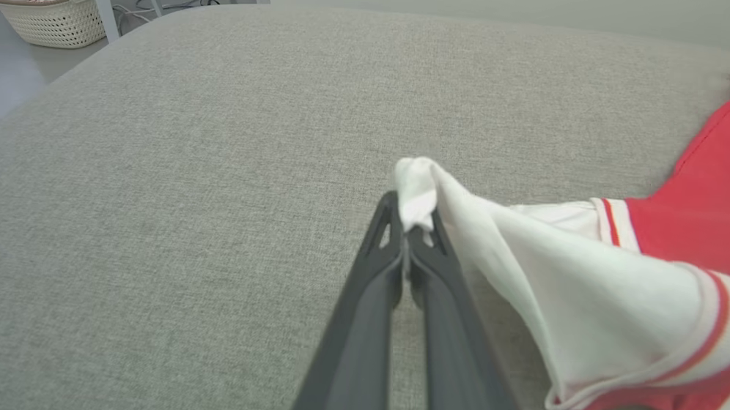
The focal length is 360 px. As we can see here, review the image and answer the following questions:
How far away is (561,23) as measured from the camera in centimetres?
55.4

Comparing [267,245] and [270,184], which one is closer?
[267,245]

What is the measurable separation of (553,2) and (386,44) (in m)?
0.409

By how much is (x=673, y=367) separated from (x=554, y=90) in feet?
0.701

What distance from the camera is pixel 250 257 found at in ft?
0.584

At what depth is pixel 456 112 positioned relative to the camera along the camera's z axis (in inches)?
9.41

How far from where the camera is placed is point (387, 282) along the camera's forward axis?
0.076m

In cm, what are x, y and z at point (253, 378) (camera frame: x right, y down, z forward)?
(-4.4, 6.9, 14.9)

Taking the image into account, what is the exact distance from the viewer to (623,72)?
0.274 metres

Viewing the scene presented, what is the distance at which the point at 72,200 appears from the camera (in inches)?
8.05

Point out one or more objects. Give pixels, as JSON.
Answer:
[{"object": "white sleeve", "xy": [583, 277]}]

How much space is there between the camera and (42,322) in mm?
165

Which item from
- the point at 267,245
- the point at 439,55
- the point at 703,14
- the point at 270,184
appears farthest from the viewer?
the point at 703,14

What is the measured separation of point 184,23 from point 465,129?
335 mm

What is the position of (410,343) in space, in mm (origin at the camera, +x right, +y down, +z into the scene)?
(19, 57, 151)

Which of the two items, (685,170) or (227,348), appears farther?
(685,170)

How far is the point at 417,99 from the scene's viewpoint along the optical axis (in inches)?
9.81

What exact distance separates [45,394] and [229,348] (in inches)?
2.88
